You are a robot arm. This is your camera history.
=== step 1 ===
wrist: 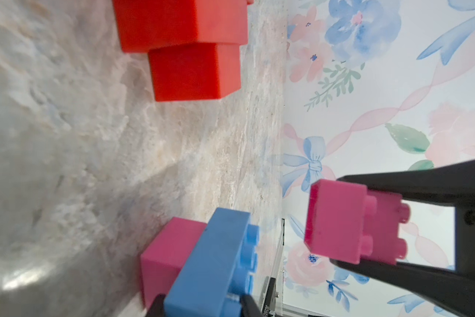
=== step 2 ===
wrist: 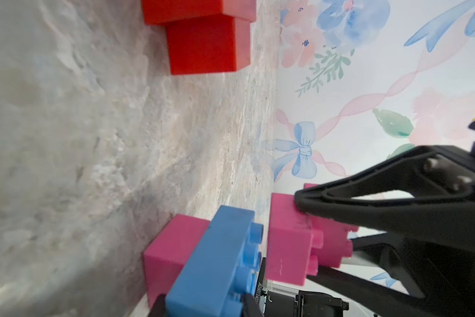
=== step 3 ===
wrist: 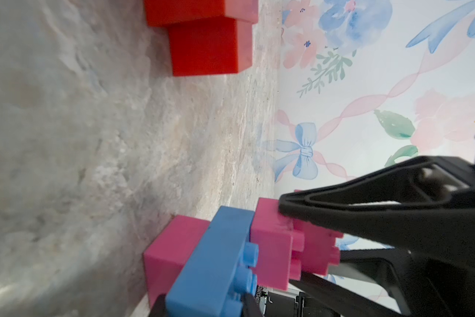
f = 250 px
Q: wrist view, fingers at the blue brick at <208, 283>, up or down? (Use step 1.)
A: Up, toward the blue brick at <208, 283>.
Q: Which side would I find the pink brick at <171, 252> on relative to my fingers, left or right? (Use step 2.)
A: That's left.
